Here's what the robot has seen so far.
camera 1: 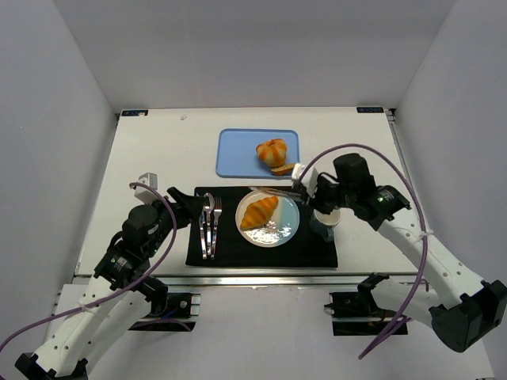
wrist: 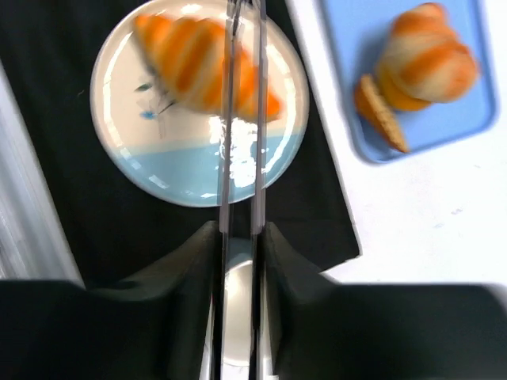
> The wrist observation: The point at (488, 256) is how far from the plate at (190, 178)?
approximately 17 inches
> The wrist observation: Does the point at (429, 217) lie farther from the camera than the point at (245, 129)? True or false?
true
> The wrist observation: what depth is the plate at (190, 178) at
approximately 12 inches
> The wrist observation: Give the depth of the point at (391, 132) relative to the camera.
approximately 13 inches
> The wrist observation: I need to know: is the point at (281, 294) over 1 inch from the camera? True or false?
true
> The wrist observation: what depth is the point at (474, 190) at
approximately 17 inches
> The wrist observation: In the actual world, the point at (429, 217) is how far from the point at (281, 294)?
approximately 16 inches
